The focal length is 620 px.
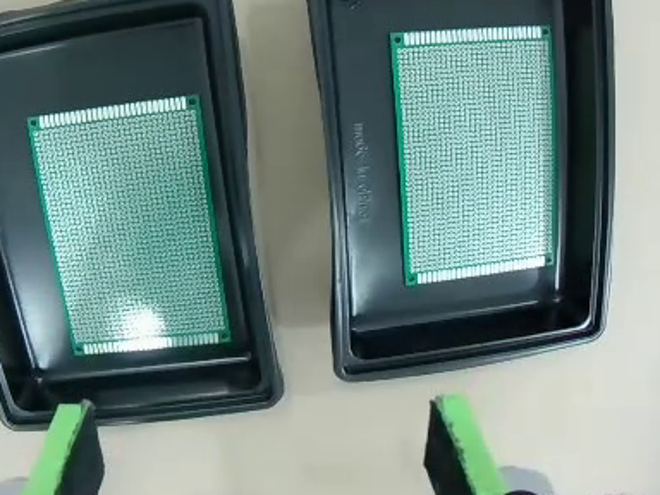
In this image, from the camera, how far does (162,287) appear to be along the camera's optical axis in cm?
28.6

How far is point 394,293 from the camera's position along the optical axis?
303 mm

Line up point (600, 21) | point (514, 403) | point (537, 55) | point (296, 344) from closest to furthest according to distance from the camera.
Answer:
point (600, 21), point (537, 55), point (296, 344), point (514, 403)

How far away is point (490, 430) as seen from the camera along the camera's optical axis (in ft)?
1.12

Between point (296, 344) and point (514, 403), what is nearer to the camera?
point (296, 344)

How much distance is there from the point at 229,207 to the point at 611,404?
0.852ft

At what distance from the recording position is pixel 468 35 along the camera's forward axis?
268 mm

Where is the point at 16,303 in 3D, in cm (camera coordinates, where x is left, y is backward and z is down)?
(15.3, -27.7, 2.9)

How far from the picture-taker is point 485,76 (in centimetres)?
27.6

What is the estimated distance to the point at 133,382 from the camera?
0.948 ft

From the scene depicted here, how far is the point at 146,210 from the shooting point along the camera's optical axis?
10.78 inches

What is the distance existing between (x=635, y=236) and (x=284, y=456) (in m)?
0.23

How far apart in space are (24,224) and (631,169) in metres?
0.31

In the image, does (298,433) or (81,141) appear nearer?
(81,141)

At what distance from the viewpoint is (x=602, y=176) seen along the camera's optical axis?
0.27 metres

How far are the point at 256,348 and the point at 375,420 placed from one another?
3.66 inches

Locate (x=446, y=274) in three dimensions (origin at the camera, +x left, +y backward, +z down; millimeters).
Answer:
(-58, -304, 13)

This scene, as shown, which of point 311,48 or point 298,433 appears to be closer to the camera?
point 311,48

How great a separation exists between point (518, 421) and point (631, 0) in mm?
239

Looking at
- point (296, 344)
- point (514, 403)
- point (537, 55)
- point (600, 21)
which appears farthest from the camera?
point (514, 403)

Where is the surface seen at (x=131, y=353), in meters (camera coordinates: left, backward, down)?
(0.098, -0.295, 0.053)

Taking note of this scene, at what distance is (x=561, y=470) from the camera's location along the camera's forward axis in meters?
0.36

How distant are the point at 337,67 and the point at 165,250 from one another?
0.12 meters
